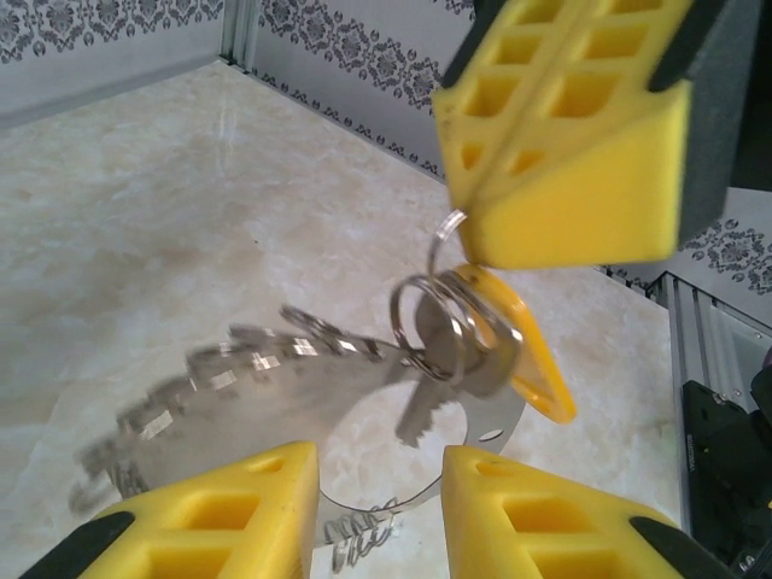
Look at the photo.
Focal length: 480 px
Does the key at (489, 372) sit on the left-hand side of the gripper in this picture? No
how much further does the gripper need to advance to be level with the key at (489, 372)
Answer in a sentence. Along the tool axis, the key at (489, 372) sits beyond the tool tip by 12 millimeters.
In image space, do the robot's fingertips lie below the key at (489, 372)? Yes.
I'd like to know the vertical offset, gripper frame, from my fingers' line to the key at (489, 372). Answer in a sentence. The tool-frame vertical offset from the gripper line to the key at (489, 372) comes out to 14 millimeters up.
